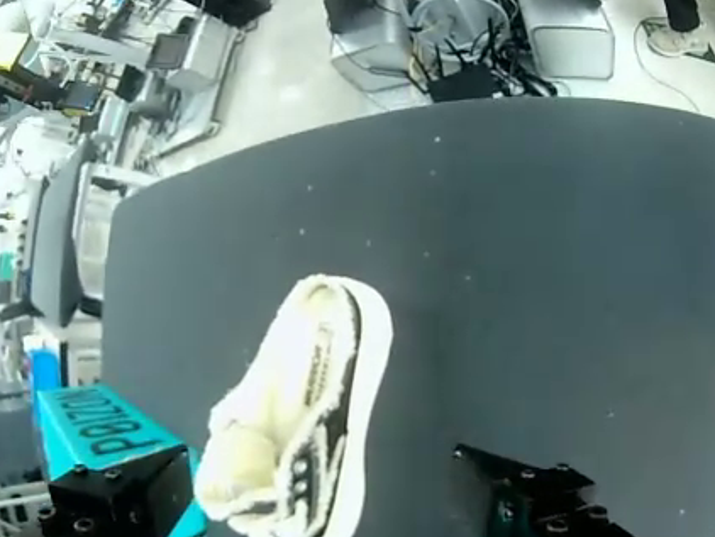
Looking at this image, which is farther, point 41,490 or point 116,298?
point 41,490

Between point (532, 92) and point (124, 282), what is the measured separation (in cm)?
105.3

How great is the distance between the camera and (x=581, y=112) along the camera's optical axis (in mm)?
206

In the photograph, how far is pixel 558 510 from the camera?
0.188 ft

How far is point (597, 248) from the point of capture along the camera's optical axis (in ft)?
0.64

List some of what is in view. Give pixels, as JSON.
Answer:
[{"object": "shoe", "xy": [300, 422]}]

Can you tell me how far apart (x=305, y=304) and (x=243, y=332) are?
13.0 cm

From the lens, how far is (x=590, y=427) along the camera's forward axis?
17.9 cm

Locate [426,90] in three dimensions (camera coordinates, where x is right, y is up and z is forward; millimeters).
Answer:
(214, 539, 972)

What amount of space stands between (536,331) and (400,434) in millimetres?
126

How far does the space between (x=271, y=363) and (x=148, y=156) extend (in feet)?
7.73

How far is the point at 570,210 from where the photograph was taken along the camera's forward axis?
0.681 ft

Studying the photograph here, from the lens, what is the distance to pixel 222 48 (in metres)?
1.64

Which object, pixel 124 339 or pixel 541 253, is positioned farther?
pixel 124 339

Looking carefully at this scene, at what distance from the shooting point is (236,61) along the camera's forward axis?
171.7cm

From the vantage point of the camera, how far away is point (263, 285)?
0.34 meters

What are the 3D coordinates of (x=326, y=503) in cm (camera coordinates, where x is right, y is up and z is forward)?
(-1.9, -16.5, 21.3)

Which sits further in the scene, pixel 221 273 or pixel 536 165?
pixel 221 273
